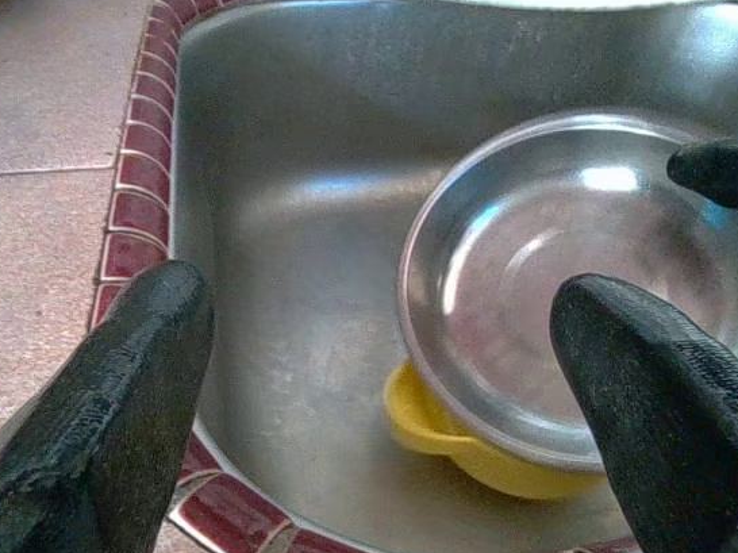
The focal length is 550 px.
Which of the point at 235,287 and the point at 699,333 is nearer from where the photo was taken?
the point at 699,333

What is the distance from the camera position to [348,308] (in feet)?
1.118

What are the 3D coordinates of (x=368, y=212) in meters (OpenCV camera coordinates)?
(-0.001, -0.047, 0.405)

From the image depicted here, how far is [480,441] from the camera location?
205mm

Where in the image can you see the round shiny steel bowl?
(560, 275)

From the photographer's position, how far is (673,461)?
0.231 feet

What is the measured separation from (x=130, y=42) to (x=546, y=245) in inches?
8.10

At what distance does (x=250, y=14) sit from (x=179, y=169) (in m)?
0.156

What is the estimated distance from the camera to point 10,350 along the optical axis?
124 millimetres

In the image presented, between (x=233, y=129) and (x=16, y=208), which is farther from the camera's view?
(x=233, y=129)

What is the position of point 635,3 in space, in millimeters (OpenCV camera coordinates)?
(176, -180, 359)

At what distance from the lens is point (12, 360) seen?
0.122 m

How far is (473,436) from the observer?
0.680ft

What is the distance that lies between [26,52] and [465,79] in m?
0.267

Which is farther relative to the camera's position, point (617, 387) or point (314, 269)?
point (314, 269)

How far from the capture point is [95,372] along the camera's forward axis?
66 mm

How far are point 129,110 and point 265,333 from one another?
6.19 inches

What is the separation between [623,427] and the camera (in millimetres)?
82
